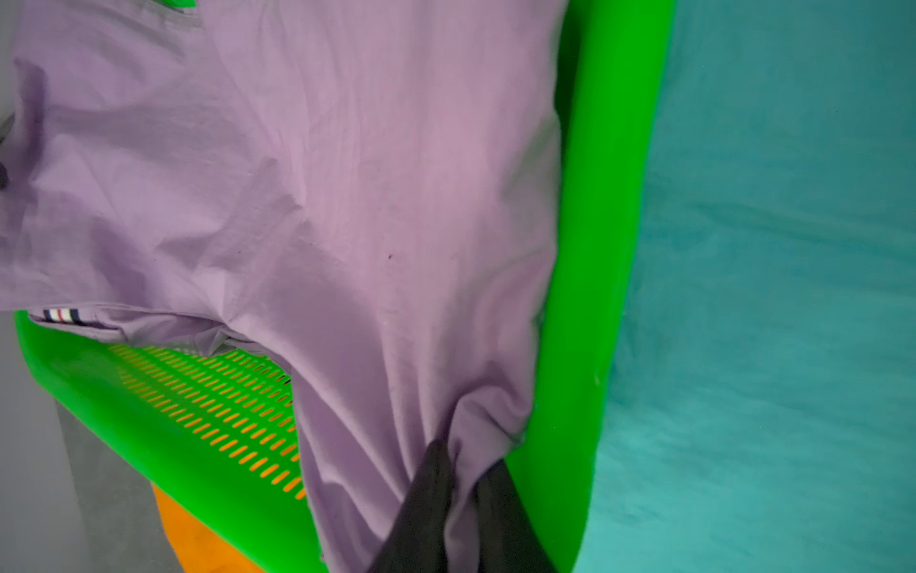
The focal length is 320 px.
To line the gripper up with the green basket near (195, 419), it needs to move thirteen centimetres to the left.
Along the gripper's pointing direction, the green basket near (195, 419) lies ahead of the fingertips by five centimetres.
